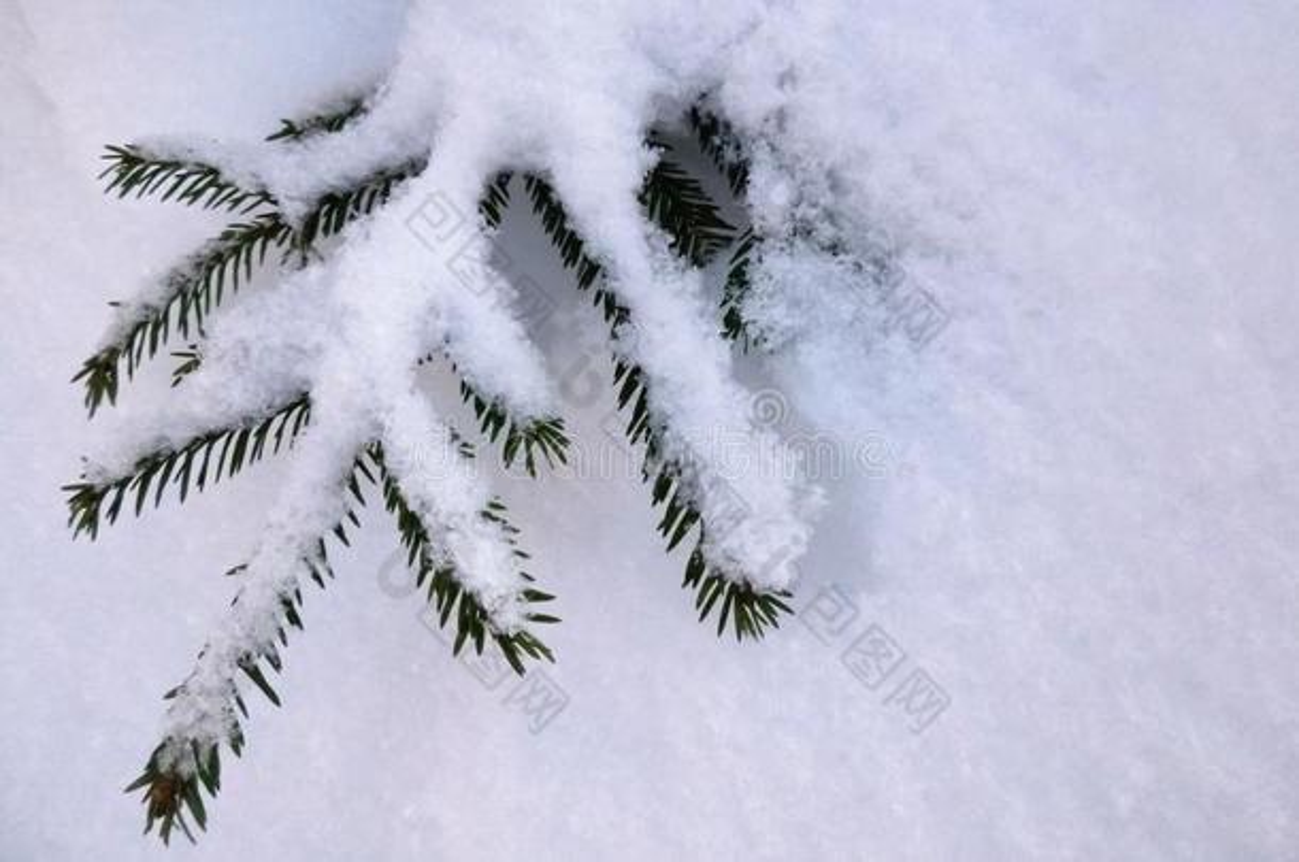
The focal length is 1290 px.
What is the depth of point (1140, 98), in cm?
40.3
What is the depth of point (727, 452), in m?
0.369
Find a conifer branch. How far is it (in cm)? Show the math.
Position in the image: (659, 467)
Opposite edges: (535, 177), (748, 637)
Size in the image = sqrt((748 - 535)**2 + (637 - 177)**2) = 507 px
True size ~ 15.0 cm
Depth = focal length * true size / size in the image = 1290 * 15.0 / 507 = 38.2 cm
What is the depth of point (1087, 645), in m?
0.381
